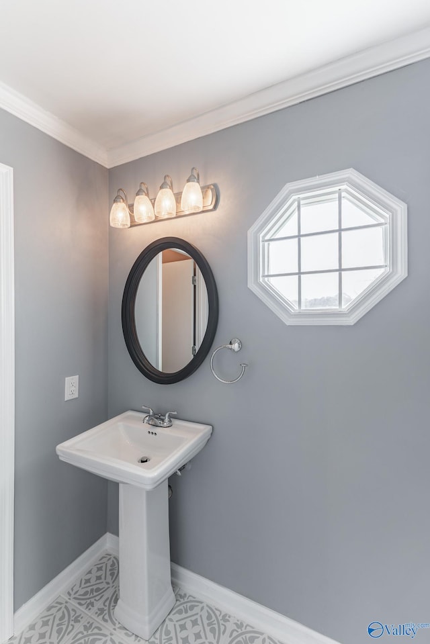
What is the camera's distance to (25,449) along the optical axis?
147cm

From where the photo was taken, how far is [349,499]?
1.27 metres

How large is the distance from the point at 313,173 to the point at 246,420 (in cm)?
113

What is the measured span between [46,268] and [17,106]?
721 mm

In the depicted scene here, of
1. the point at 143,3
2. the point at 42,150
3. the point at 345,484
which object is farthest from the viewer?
the point at 42,150

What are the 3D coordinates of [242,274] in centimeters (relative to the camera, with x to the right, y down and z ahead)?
(13, -22, 148)

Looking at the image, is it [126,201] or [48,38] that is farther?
[126,201]

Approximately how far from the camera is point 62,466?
1.65m

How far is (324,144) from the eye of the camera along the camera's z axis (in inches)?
51.1

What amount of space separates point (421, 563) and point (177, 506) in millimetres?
1104

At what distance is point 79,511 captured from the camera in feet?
5.76

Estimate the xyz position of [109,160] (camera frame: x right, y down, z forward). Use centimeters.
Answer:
(-63, -96, 187)

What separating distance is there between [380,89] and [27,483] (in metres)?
2.25

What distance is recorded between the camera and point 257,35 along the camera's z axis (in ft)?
3.68

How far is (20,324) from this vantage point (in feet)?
4.76

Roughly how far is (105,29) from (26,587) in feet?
7.68

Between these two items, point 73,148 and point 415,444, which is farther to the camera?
point 73,148

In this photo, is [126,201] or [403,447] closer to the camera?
[403,447]

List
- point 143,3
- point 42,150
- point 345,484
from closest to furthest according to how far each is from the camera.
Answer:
point 143,3
point 345,484
point 42,150

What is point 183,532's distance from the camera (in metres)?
1.67

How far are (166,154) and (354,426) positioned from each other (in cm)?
161

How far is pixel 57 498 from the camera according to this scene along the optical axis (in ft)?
5.34

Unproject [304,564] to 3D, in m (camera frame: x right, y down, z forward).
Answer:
(0.38, 1.05, 1.36)
